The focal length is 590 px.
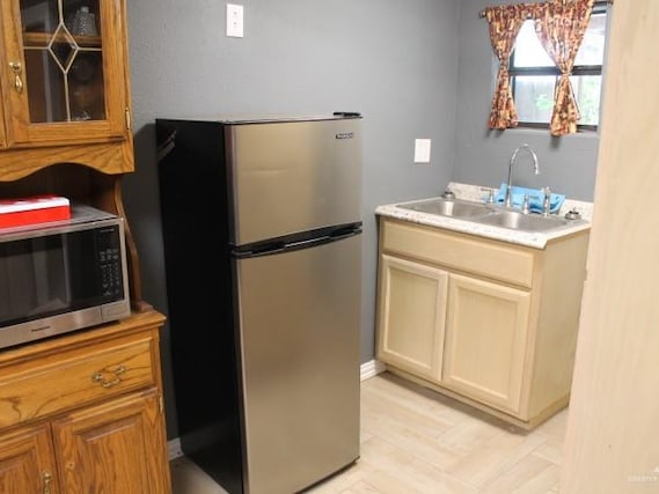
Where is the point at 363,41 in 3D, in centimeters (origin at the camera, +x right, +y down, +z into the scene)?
(16, -100, 288)

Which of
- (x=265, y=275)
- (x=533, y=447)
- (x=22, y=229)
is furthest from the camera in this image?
(x=533, y=447)

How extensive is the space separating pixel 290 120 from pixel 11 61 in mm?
836

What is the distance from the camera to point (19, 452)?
1579 mm

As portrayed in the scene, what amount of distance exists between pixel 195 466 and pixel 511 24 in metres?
2.62

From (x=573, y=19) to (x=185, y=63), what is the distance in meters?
1.82

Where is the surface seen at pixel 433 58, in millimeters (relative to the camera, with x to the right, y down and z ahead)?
(568, -1029, 3226)

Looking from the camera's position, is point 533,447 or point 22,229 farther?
point 533,447

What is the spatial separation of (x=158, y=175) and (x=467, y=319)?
1558mm

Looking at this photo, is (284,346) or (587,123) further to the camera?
(587,123)

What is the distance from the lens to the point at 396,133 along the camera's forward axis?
3148 mm

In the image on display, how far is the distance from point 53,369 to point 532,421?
208 centimetres

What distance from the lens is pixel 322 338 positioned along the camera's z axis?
2240 millimetres

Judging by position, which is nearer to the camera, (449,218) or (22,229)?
(22,229)

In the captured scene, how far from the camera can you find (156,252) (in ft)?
7.66

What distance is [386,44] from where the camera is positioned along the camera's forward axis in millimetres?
2981

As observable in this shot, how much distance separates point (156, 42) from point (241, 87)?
40 cm

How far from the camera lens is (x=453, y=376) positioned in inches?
115

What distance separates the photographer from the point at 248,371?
2.04 metres

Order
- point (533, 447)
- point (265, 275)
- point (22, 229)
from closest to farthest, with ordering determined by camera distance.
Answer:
1. point (22, 229)
2. point (265, 275)
3. point (533, 447)

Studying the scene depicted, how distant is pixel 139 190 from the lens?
224 centimetres

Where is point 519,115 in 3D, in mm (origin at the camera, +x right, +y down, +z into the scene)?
(1035, -720, 3230)

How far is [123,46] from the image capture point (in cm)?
168
